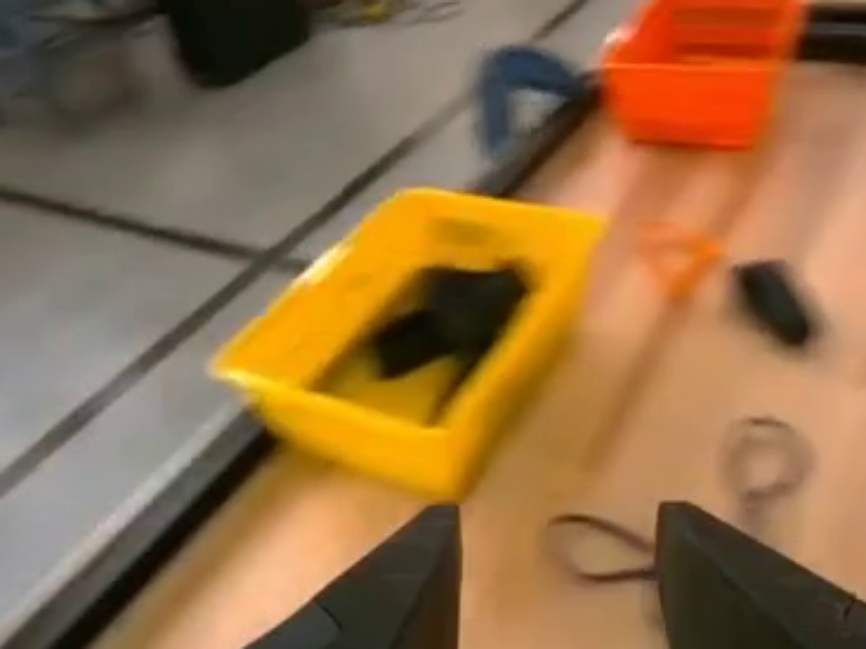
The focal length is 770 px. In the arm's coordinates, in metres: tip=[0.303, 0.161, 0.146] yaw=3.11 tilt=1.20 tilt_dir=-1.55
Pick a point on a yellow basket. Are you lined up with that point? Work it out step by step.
Yellow basket: pixel (355, 416)
Where the gripper would land if lowered vertically: below the image
Gap right in the image ≈ -0.077 m
Gap up in the image ≈ 0.139 m
Image right, in the arm's axes = (cos(yaw), sin(yaw)) = (cos(3.11), sin(3.11)) = (-1.000, 0.032)
Image up, in the arm's axes = (-sin(yaw), cos(yaw)) = (-0.032, -1.000)
Move = gap right × image right + gap up × image up = -0.077 × (-1.000, 0.032) + 0.139 × (-0.032, -1.000) = (0.073, -0.141) m
Goal = tip + move = (0.303, 0.161) + (0.073, -0.141) = (0.376, 0.020) m
Distance to move = √(0.073² + (-0.141)²) = 0.159 m
Lined up (within 0.02 m)? 0.159 ≥ 0.02, so no
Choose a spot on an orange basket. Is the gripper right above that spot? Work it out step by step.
Orange basket: pixel (664, 105)
Where the gripper would land if lowered vertically: below the image
Gap right in the image ≈ 0.082 m
Gap up in the image ≈ 0.427 m
Image right, in the arm's axes = (cos(yaw), sin(yaw)) = (cos(3.11), sin(3.11)) = (-1.000, 0.032)
Image up, in the arm's axes = (-sin(yaw), cos(yaw)) = (-0.032, -1.000)
Move = gap right × image right + gap up × image up = 0.082 × (-1.000, 0.032) + 0.427 × (-0.032, -1.000) = (-0.096, -0.424) m
Goal = tip + move = (0.303, 0.161) + (-0.096, -0.424) = (0.207, -0.263) m
Distance to move = √((-0.096)² + (-0.424)²) = 0.435 m
Lined up (within 0.02 m)? 0.435 ≥ 0.02, so no
